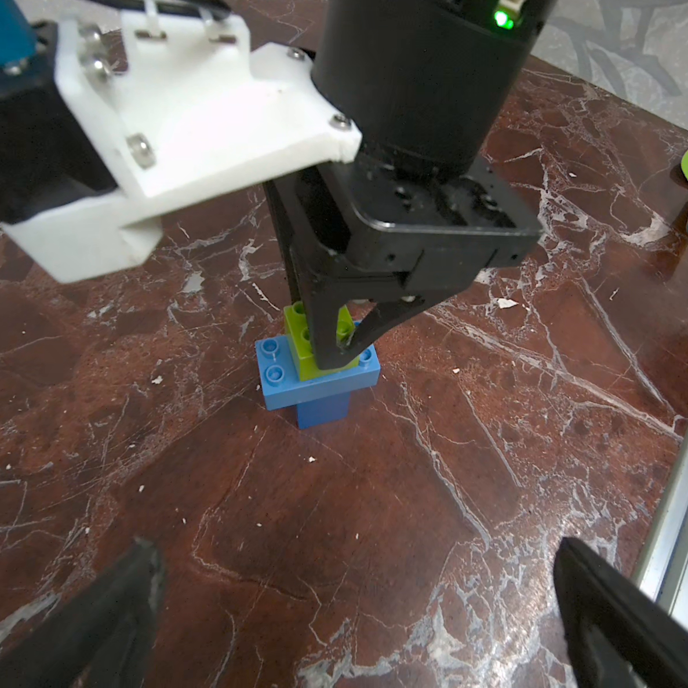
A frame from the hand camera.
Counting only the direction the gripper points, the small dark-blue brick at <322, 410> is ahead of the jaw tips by 0.136 metres.
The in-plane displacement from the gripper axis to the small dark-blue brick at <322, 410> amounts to 0.022 metres to the left and 0.060 metres down.
